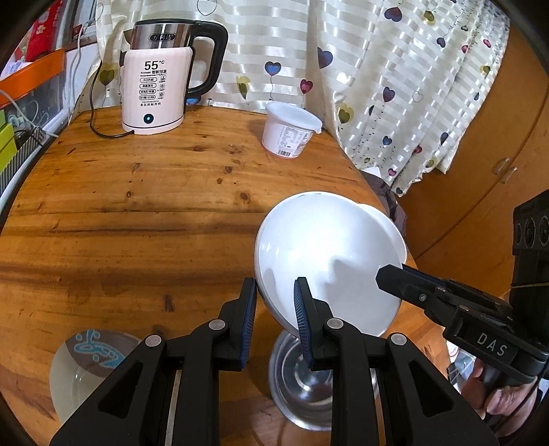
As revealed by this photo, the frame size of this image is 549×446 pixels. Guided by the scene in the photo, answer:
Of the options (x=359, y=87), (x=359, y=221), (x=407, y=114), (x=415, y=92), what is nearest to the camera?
(x=359, y=221)

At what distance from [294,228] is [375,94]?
2.052 feet

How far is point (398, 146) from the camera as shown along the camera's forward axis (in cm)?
75.8

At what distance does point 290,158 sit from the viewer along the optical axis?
41.4cm

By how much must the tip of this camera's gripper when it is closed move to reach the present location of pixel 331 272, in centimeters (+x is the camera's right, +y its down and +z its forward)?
(4.7, 0.0, 3.1)

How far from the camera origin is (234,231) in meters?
0.266

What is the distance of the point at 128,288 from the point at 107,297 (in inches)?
1.11

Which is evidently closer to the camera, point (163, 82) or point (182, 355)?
point (182, 355)

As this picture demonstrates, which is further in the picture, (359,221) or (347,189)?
(347,189)

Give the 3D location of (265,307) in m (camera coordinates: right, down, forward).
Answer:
(-0.008, 0.085, 0.219)

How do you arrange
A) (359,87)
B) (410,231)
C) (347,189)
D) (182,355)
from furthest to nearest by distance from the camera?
(410,231), (359,87), (347,189), (182,355)

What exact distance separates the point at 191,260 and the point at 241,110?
1.534ft

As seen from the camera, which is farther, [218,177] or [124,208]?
[218,177]

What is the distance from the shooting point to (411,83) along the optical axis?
0.529 meters

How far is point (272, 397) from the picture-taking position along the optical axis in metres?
0.131

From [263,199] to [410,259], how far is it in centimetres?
31.0

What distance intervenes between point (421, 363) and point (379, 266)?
0.111 meters

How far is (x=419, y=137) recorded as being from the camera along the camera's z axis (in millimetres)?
672

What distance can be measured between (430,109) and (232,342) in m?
0.958

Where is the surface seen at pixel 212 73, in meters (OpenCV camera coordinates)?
(-0.124, -0.320, 0.330)

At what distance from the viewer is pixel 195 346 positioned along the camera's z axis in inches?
2.47

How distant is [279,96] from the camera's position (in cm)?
55.0

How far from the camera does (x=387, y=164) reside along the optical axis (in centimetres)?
84.8

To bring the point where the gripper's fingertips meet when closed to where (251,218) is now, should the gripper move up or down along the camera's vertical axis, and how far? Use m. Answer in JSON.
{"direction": "up", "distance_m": 0.051}

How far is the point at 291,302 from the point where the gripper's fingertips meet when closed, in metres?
0.018

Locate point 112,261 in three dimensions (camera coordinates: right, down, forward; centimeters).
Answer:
(-18.1, 3.5, 18.5)

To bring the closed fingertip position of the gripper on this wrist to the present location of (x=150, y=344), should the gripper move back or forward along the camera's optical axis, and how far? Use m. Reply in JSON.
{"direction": "back", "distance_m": 0.070}
